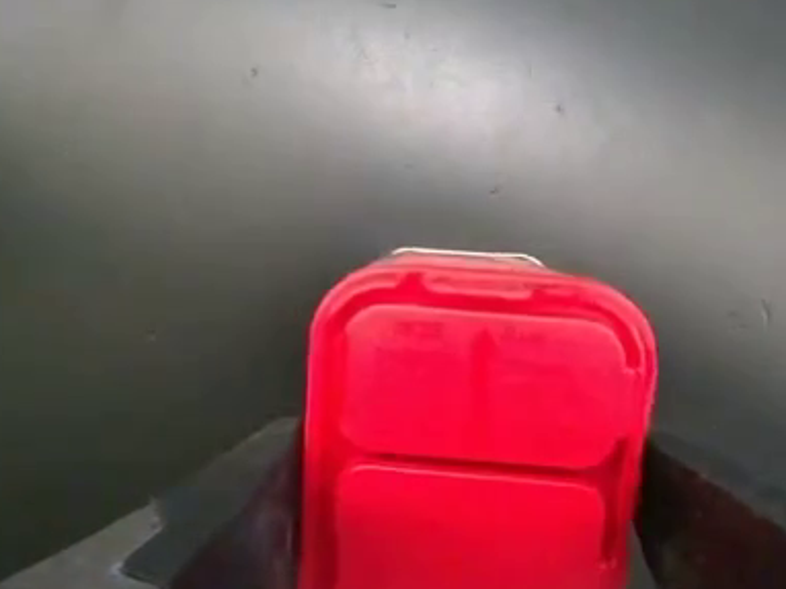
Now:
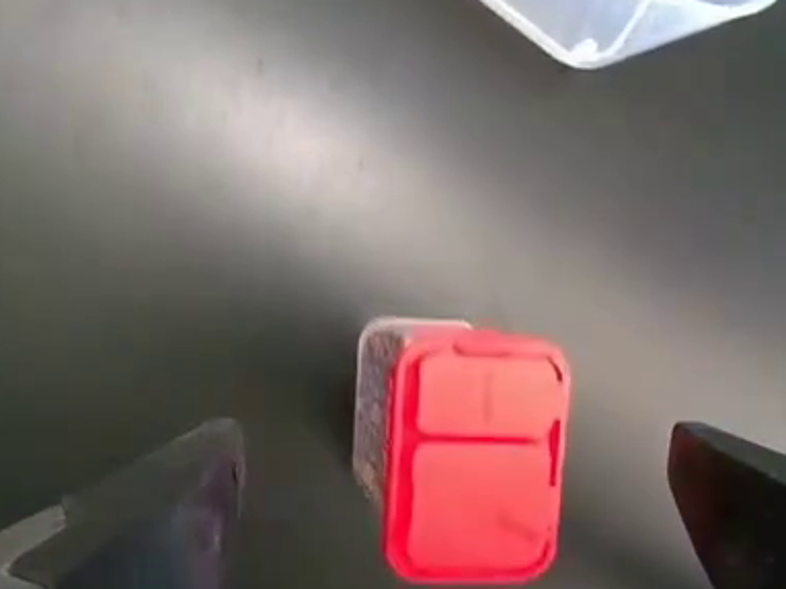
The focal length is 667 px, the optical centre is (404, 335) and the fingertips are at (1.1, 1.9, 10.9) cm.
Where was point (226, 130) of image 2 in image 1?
[356, 86]
